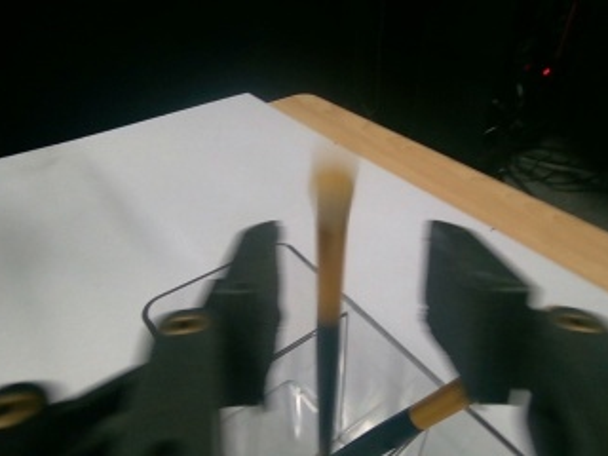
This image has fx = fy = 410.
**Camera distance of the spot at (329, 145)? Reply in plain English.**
Measured from the camera, the spot at (329, 145) is 17.9 inches away.

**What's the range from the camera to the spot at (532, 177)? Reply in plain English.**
The camera is separated from the spot at (532, 177) by 65.5 inches.

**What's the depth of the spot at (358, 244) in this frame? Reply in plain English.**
The spot at (358, 244) sits 12.8 inches from the camera.

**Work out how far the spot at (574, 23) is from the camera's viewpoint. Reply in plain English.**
Measured from the camera, the spot at (574, 23) is 63.2 inches away.

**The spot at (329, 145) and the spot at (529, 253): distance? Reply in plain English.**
A string stretched from the spot at (329, 145) to the spot at (529, 253) would measure 9.2 inches.

